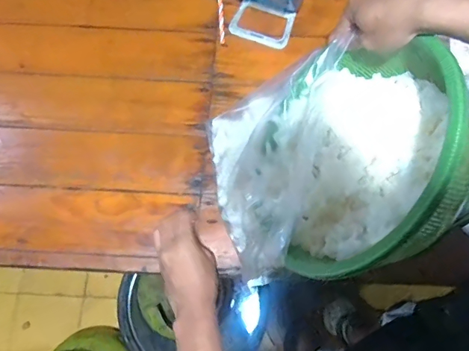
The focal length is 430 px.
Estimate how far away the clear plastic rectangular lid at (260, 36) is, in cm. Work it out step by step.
Edge pixels: (233, 16), (290, 33)
Physical span ≈ 9.6 cm
Apparent span = √((290 - 233)² + (33 - 16)²) = 59 px
Depth = focal length · physical span / apparent span = 430 · 9.6 / 59 = 70.0 cm
